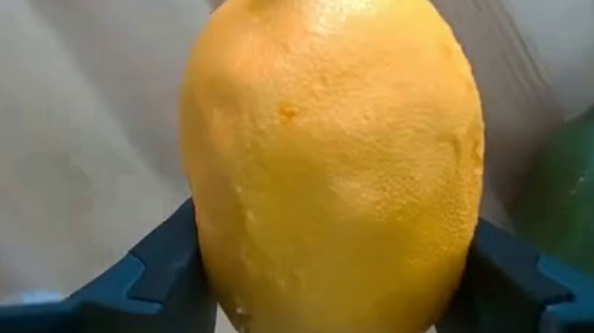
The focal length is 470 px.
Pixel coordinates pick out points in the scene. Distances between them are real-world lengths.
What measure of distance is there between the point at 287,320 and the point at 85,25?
0.112 m

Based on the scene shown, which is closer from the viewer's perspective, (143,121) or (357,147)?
(357,147)

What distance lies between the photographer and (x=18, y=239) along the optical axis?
0.153 metres

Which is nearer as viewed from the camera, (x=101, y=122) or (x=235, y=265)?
(x=235, y=265)

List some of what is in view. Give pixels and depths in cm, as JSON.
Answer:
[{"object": "lemon", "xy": [332, 156], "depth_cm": 6.7}]

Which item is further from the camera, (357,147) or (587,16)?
(587,16)

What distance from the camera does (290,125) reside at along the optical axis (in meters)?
0.066

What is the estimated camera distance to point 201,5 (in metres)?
0.141

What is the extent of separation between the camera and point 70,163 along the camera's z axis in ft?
0.489

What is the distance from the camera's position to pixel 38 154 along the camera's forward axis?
148mm

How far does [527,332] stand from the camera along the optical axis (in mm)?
66

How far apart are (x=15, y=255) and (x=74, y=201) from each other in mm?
27

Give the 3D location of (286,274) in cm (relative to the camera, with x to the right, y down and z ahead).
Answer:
(-0.2, 1.6, 7.2)

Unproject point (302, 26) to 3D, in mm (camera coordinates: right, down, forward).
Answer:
(1, -20, 66)

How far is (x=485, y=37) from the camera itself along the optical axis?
0.151 metres

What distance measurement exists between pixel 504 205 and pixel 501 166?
0.56 inches

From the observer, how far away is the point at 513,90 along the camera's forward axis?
0.513 ft
